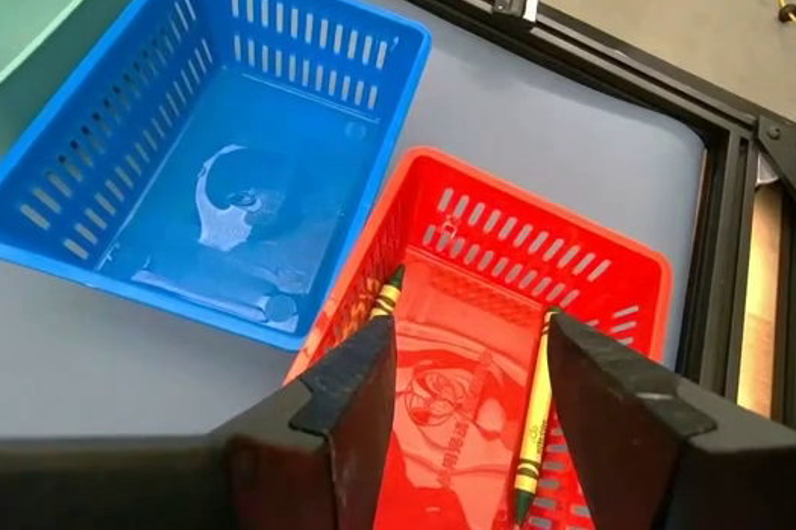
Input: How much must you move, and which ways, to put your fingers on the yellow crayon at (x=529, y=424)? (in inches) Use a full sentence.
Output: In the end effector's own frame, reaching the yellow crayon at (x=529, y=424) takes a move of 1.2 inches right, 3.2 inches down and 2.8 inches forward.
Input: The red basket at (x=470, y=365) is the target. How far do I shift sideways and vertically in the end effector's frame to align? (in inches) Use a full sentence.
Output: To center the red basket at (x=470, y=365) on the tool axis, the gripper moves 0.3 inches right and 2.6 inches down.
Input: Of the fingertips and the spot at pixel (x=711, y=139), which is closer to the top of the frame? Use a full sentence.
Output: The spot at pixel (x=711, y=139) is closer to the top edge than the fingertips.
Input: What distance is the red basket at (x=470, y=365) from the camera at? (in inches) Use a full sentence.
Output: The camera sees the red basket at (x=470, y=365) at a depth of 8.5 inches.
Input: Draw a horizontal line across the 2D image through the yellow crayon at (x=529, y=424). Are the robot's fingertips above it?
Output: Yes.
